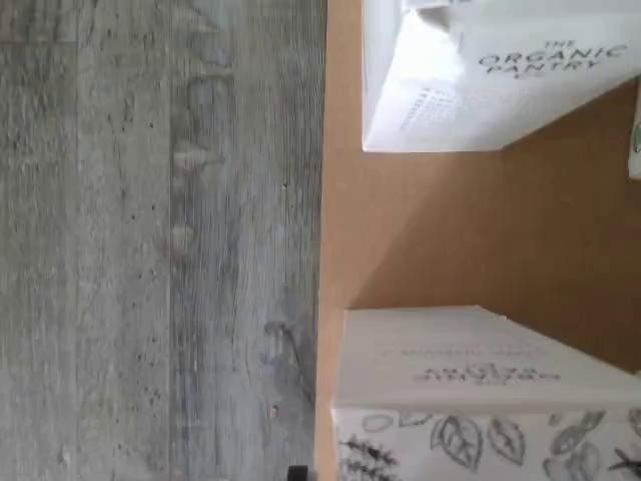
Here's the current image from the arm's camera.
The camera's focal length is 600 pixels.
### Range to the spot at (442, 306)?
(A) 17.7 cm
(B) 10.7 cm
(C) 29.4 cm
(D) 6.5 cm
C

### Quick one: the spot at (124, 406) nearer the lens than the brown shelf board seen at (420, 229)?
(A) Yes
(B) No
B

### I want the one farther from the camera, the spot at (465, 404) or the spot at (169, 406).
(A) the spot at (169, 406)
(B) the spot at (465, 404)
A

